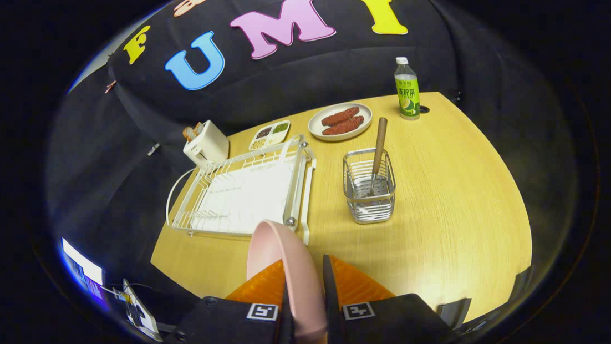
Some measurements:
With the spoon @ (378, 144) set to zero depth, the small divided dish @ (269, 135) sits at 15.0 inches.
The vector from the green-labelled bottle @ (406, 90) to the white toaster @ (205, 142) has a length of 26.0 inches.
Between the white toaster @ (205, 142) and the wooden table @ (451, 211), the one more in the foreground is the wooden table.
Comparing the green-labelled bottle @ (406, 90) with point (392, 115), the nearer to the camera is the green-labelled bottle @ (406, 90).
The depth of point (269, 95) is 28.0 inches.
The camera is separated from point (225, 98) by 28.4 inches.
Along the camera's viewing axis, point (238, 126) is 33.5 inches out.
